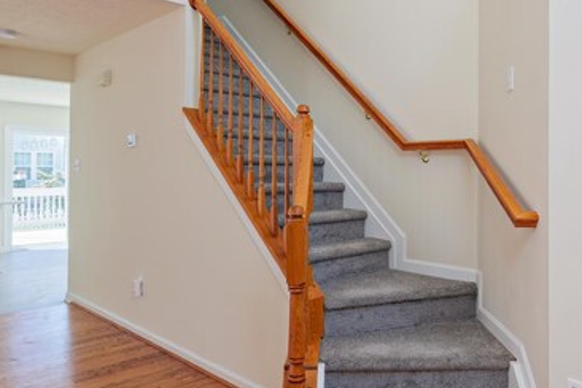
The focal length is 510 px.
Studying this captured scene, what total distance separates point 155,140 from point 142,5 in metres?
0.86

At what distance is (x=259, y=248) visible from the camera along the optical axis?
106 inches

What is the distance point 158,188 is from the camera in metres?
3.63

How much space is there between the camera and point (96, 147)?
4509 millimetres

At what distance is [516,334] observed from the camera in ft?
7.11

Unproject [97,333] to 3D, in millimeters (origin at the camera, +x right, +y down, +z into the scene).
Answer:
(-1422, 1052, 4032)

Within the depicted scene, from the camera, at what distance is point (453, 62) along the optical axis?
9.60ft

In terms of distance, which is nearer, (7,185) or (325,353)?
(325,353)

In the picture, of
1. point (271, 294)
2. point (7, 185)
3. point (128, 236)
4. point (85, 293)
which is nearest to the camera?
point (271, 294)

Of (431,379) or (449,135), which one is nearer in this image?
(431,379)

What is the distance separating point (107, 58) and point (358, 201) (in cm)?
235

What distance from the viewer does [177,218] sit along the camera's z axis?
342cm

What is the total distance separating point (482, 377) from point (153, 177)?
2.53 m

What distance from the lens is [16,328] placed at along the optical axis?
4.22m

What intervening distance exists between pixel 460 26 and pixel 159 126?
6.73 feet

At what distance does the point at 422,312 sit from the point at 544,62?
1.40 meters

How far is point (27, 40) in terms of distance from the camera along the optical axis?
172 inches

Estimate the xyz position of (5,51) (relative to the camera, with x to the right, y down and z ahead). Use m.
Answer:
(-2.28, -1.15, 4.57)

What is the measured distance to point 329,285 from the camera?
9.16ft

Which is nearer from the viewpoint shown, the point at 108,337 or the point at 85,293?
the point at 108,337

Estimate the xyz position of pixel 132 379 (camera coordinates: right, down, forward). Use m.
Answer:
(-0.91, 1.09, 3.11)

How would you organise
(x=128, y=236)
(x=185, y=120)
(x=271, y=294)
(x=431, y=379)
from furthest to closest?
(x=128, y=236)
(x=185, y=120)
(x=271, y=294)
(x=431, y=379)

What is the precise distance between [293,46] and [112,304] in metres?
2.52
